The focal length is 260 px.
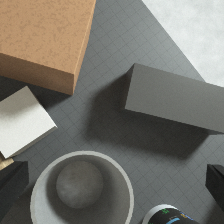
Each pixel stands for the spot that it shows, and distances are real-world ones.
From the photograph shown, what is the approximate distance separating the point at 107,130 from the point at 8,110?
110 millimetres

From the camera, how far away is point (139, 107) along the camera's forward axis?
10.16 inches

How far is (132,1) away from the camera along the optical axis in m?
0.31

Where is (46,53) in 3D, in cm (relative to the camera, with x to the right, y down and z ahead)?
(-4.9, -4.3, 19.3)

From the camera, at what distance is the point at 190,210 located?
0.974 feet

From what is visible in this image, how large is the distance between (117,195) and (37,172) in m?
0.09

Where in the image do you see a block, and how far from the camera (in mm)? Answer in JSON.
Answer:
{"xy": [17, 122], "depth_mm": 222}

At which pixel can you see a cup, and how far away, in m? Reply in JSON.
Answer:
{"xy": [83, 195], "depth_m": 0.275}

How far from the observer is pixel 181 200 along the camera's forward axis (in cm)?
29.6

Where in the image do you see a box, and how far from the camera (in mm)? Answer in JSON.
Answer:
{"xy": [28, 35], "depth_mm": 192}

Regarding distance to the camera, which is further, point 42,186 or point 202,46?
point 202,46

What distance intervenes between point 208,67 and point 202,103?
0.99 metres

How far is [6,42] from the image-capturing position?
0.619ft

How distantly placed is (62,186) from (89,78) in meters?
0.12

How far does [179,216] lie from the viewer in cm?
24.6

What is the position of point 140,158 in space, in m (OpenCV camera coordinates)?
(0.033, 0.053, 0.293)

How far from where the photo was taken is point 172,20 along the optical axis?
1.17 m

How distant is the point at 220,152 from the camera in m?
0.31
